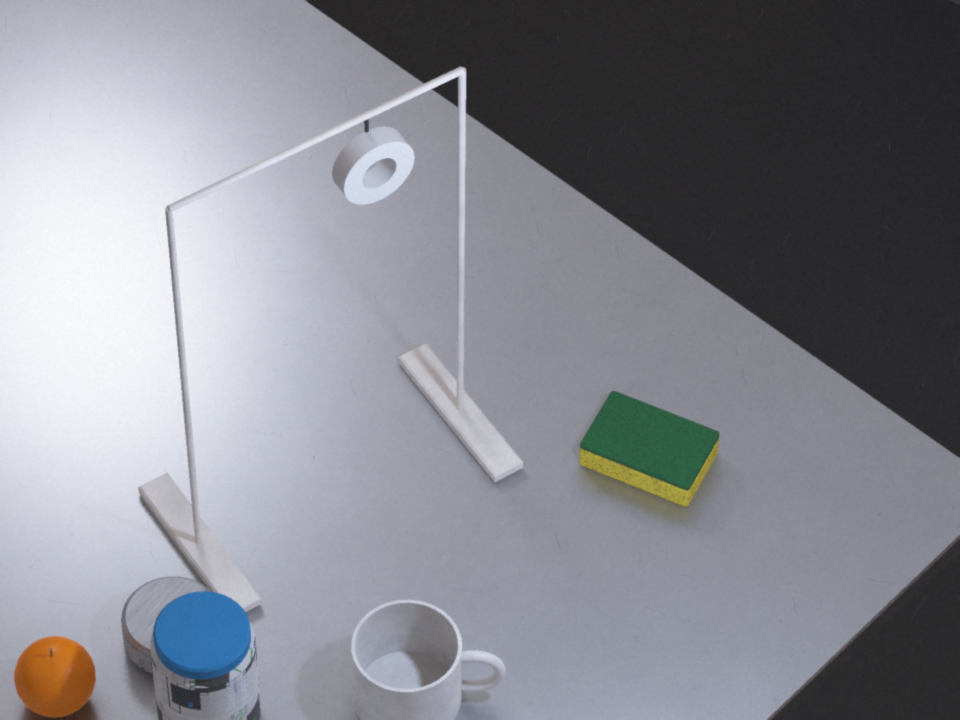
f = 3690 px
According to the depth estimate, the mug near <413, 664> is 3.14 m from the camera.
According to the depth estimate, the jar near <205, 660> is 2.99 m from the camera.
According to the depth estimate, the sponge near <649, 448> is 3.25 m from the camera.
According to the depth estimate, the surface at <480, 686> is 3.10 m from the camera.
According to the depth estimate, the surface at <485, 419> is 3.29 m from the camera.
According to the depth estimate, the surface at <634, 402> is 3.28 m from the camera.
